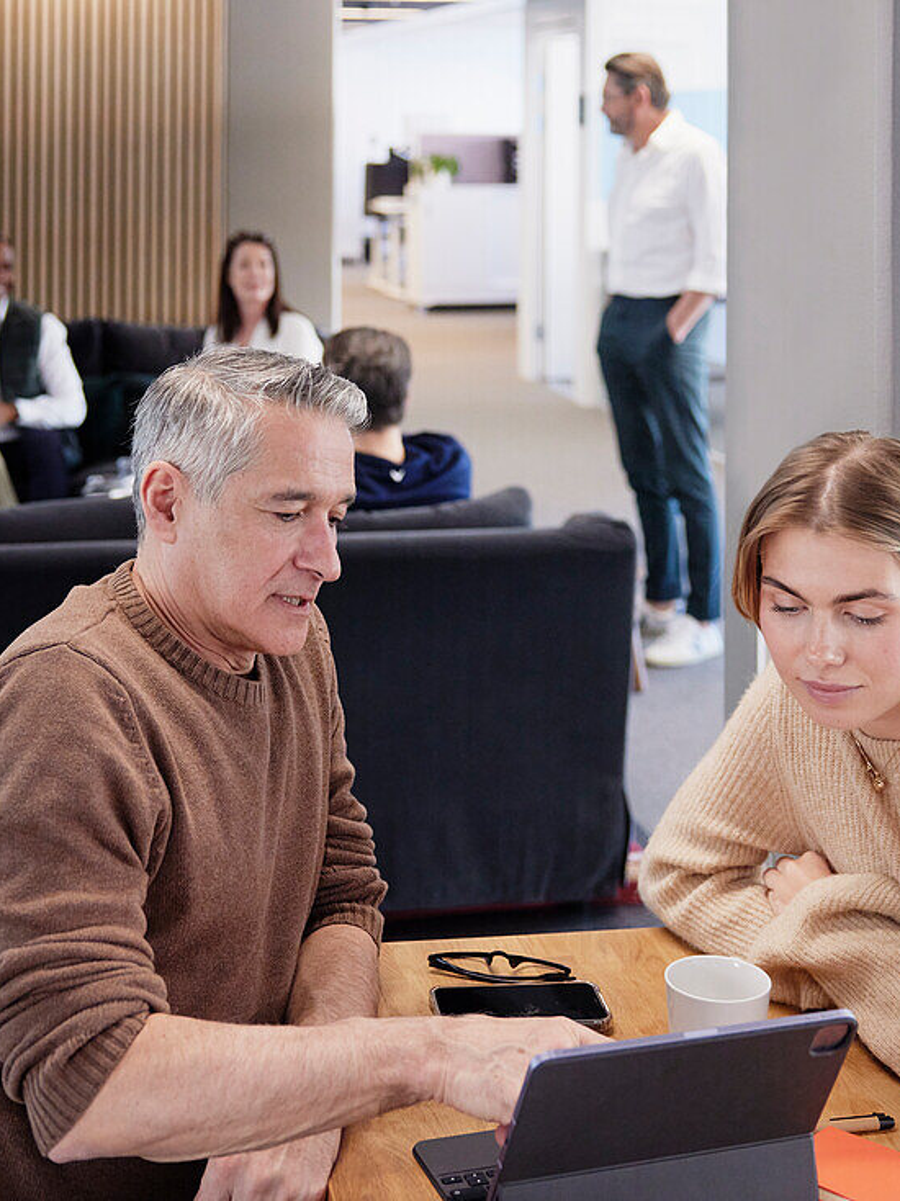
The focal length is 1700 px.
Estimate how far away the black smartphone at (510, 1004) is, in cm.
168.3
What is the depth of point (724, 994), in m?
1.56
